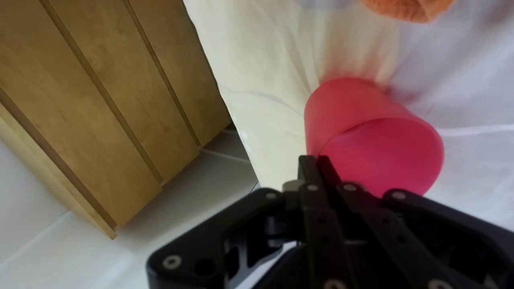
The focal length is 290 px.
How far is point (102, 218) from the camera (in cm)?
101.8
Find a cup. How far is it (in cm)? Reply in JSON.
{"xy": [345, 104], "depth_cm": 17.6}
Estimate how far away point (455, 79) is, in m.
0.17
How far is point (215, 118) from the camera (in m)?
1.38
